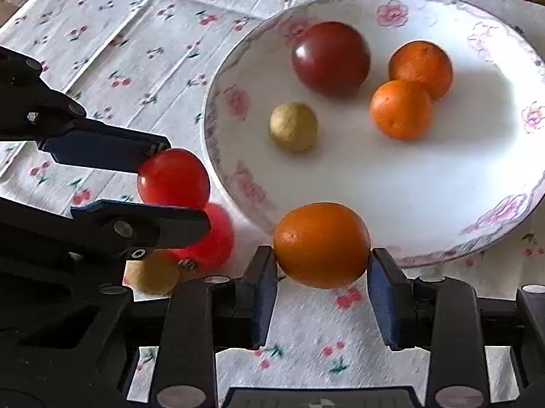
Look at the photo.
Q1. If I want a cropped picture showing the dark red tomato located at (170, 179) without the orange fruit located at (319, 242), should I cut from the left or right side?
A1. right

Q2. Suppose the dark red tomato located at (170, 179) stays put and the orange fruit located at (319, 242) is blown away from it. Would the orange fruit located at (319, 242) drift to the right in the photo?
A2. yes

Q3. If the arm reached for the image centre instead of the white plate located at (433, 199), which way would it be off from the white plate located at (433, 199), left or right?
A3. left

Q4. For a loop over y counting up from 0 in top-left-origin pixel coordinates, which is reached first, the orange fruit located at (319, 242) or the dark red tomato located at (170, 179)?
A4. the dark red tomato

Q5. Does the right side of the frame lie nearer to the white plate located at (433, 199) than the left side does?
A5. yes

